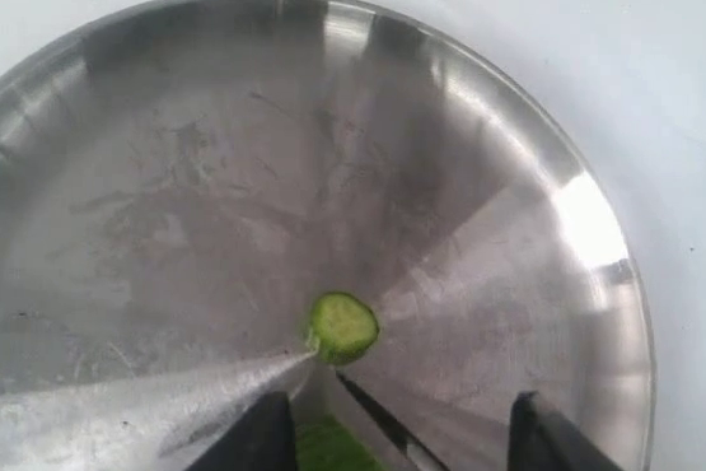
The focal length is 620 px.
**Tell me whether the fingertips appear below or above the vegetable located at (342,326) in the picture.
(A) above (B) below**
B

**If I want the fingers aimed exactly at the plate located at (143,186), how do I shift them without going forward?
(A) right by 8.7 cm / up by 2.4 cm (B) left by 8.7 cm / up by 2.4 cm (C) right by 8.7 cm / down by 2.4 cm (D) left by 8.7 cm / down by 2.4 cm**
B

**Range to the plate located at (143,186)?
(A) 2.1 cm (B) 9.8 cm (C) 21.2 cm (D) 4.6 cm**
C

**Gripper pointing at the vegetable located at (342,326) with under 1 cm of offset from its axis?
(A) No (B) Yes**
A

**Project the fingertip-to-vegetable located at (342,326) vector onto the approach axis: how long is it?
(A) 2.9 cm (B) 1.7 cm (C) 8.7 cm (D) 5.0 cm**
C

